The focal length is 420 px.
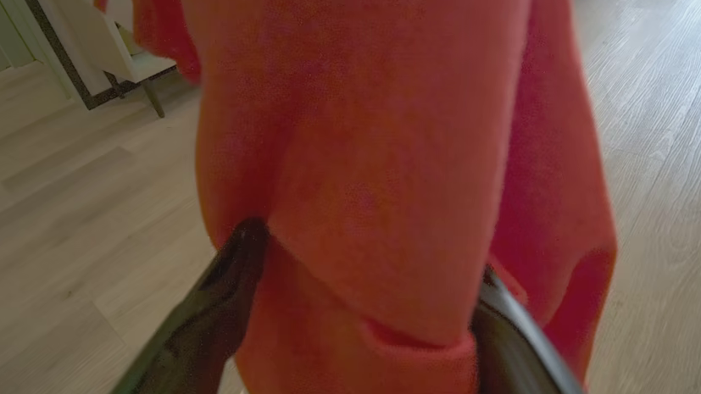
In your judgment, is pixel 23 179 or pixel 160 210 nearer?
pixel 160 210

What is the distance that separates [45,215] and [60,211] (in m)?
0.037

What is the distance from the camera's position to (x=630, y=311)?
2.069ft

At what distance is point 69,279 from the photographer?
0.859 meters

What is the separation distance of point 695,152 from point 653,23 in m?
0.744

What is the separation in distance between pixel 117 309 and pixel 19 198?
624mm

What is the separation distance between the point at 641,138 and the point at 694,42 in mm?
586

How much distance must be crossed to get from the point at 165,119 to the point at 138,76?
0.185 metres

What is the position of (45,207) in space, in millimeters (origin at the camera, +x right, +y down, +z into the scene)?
(-788, 27, 1071)

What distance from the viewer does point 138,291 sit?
79.9 centimetres

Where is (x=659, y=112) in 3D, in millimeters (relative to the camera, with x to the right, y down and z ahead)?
(729, -200, 985)

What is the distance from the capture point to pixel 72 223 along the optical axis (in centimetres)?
99.8

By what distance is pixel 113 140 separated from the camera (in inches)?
50.77

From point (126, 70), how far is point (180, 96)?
18.8cm

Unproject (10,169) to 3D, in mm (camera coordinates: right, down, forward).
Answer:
(-1041, -81, 1254)

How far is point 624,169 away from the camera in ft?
2.817

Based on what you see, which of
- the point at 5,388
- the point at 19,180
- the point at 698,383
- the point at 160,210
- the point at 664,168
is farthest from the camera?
the point at 19,180

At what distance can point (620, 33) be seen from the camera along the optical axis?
1326mm

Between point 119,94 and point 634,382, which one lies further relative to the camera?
point 119,94

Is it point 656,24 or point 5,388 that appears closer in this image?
point 5,388

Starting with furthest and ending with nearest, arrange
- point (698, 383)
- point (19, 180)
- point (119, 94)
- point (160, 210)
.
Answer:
point (119, 94)
point (19, 180)
point (160, 210)
point (698, 383)

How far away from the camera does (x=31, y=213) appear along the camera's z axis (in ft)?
3.484

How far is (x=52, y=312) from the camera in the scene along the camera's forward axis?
2.622 feet
